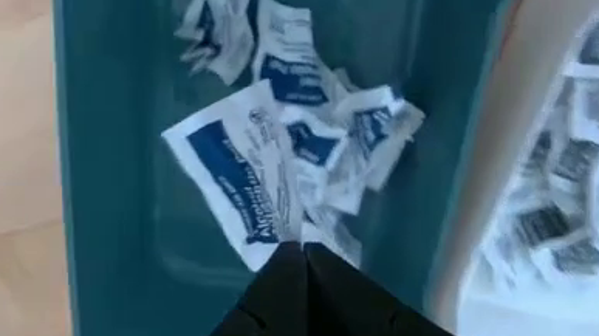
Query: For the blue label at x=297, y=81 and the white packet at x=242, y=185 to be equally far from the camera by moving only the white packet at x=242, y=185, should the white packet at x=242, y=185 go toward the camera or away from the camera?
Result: away from the camera
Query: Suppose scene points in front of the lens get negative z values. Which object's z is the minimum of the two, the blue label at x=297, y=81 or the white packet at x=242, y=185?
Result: the blue label
